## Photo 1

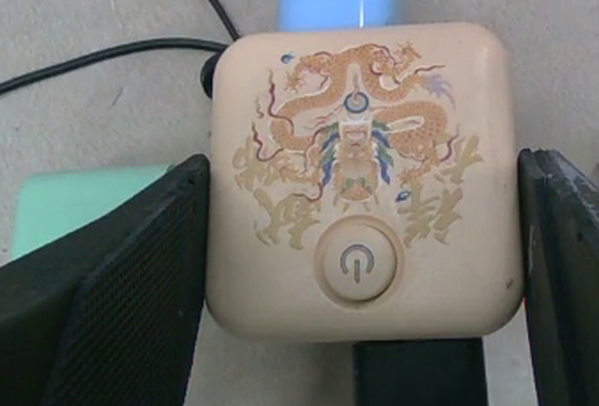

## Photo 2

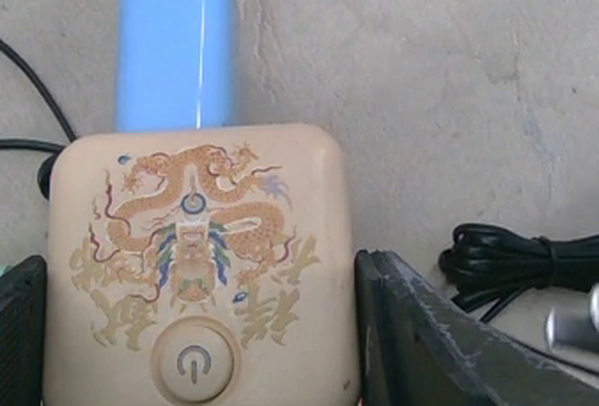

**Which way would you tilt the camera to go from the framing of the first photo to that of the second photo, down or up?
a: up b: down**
a

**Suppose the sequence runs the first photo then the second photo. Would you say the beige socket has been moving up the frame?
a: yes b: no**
b

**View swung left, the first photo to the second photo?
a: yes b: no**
b

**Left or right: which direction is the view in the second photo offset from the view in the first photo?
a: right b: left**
a

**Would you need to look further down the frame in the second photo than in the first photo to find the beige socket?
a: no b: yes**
b

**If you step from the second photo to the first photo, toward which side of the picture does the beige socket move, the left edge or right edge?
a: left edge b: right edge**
b

